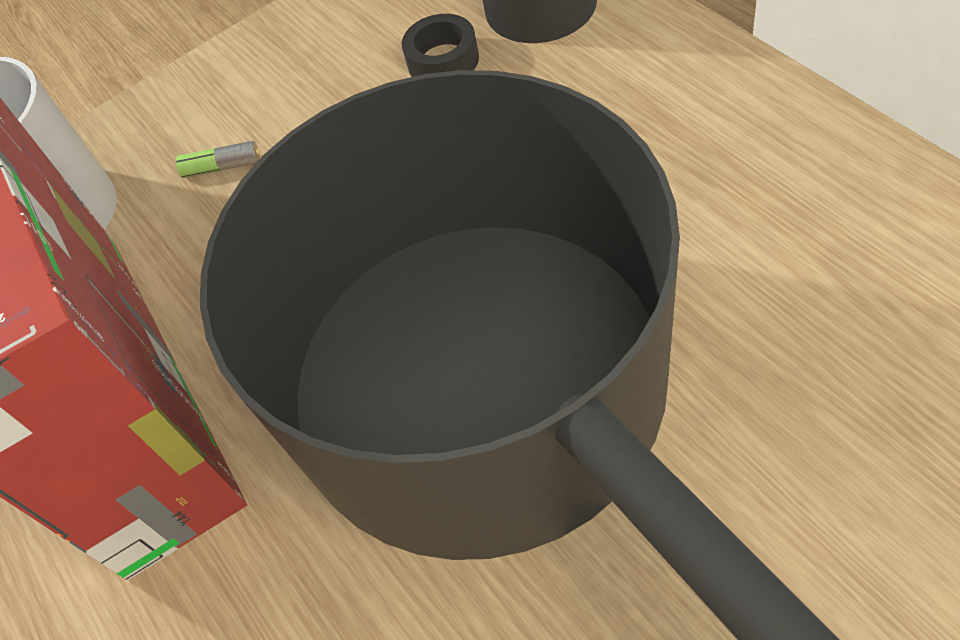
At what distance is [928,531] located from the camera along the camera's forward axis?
402 millimetres

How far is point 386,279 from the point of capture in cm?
51.7

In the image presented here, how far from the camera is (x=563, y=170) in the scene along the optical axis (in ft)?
1.525

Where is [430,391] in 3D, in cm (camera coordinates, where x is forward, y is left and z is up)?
(47.4, 2.5, -3.6)

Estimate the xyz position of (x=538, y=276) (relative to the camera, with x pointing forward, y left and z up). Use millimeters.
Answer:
(502, -32, 23)

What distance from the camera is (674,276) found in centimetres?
35.6

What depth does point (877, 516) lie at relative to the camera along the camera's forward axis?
409mm

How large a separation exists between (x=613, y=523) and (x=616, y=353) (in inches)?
3.47

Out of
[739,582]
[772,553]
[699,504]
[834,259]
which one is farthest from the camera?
[834,259]

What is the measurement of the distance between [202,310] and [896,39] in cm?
84.2

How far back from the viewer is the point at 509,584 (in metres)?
0.418

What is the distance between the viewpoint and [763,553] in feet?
1.338

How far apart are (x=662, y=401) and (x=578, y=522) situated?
6.7 centimetres

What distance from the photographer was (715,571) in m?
0.280

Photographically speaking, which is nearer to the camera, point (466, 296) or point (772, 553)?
point (772, 553)

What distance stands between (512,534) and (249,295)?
0.163m

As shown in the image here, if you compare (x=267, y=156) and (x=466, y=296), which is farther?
(x=466, y=296)

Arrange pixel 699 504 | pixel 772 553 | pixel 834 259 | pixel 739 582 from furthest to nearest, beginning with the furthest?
pixel 834 259, pixel 772 553, pixel 699 504, pixel 739 582

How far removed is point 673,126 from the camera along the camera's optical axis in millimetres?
551

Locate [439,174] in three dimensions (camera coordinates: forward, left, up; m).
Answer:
(0.490, 0.021, 0.077)

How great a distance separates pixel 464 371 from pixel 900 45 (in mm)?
723

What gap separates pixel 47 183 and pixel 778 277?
0.369 metres
